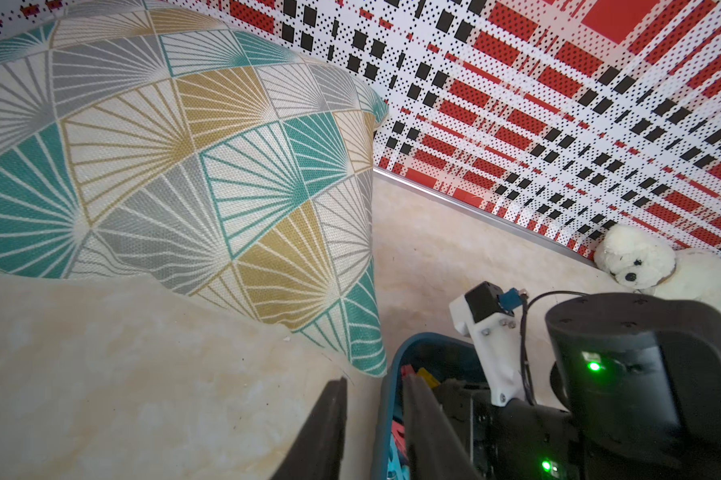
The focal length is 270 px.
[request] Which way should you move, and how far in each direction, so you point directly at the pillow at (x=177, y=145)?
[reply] 0.135 m left and 0.057 m up, roughly.
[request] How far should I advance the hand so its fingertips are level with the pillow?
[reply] It's 0.133 m.
